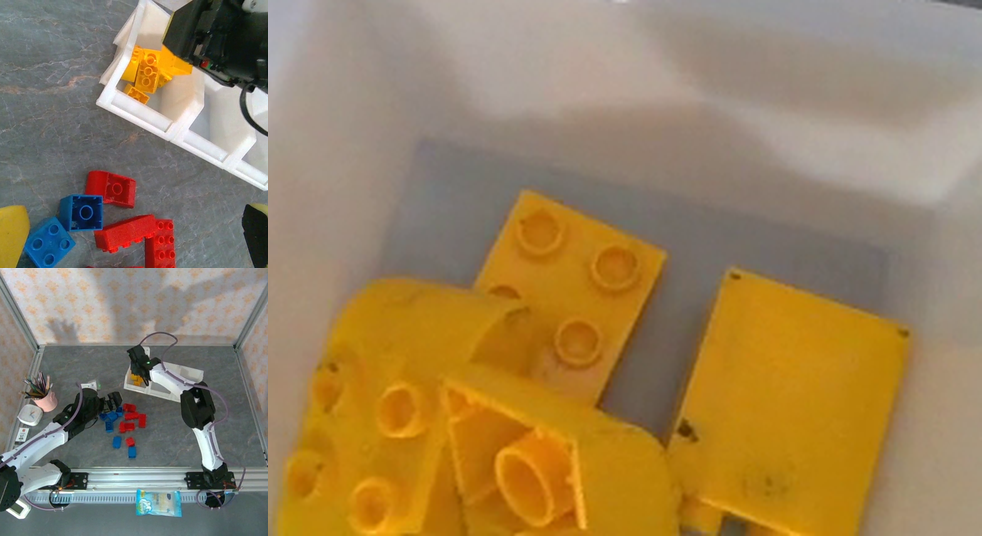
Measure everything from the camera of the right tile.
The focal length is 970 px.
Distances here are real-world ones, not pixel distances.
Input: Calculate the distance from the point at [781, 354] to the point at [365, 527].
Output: 7.4 cm
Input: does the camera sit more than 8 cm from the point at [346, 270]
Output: yes
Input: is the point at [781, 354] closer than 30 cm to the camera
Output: yes
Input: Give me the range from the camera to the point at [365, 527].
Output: 15.5 cm
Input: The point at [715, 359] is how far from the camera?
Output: 16.2 cm
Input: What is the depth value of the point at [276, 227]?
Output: 13.8 cm
